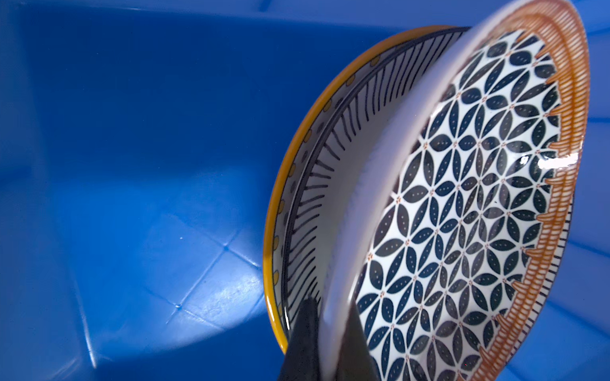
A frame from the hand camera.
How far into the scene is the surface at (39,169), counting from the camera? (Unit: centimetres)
~11.2 centimeters
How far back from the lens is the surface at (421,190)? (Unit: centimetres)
~13.6 centimeters
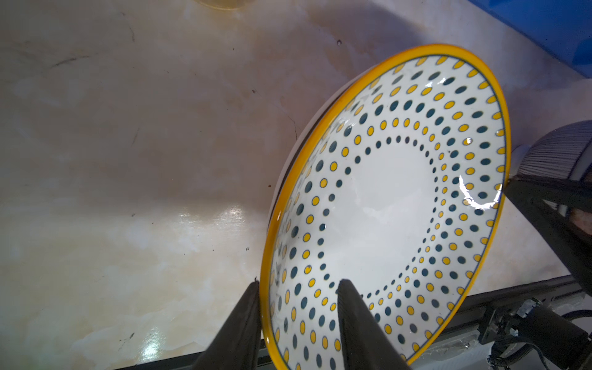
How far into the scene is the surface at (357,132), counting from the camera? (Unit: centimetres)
~13.7 centimeters
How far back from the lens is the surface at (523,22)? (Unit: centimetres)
~17.4 centimeters
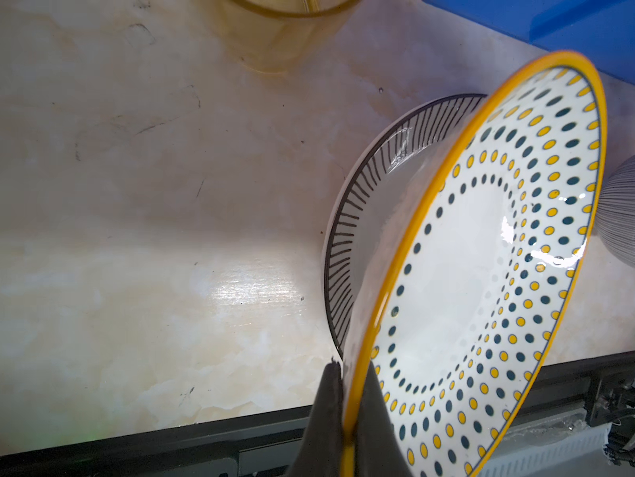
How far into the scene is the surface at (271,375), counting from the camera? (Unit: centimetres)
~20.9 centimeters
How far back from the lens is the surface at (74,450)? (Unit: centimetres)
~18.6 centimeters
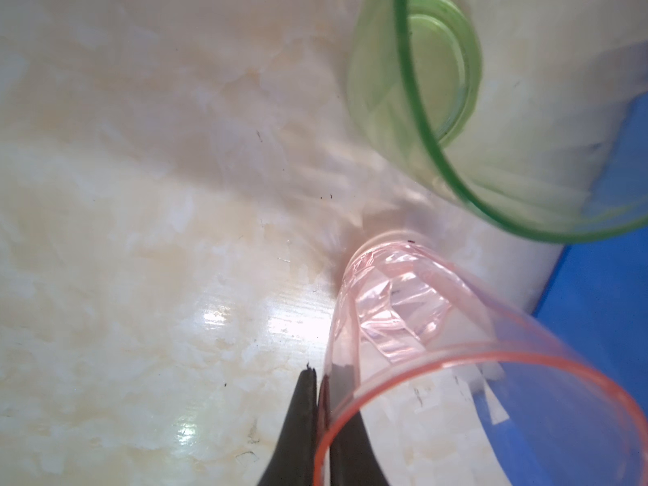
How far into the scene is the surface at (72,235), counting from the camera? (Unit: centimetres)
~12.9 centimeters
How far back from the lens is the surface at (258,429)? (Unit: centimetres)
~18.2 centimeters
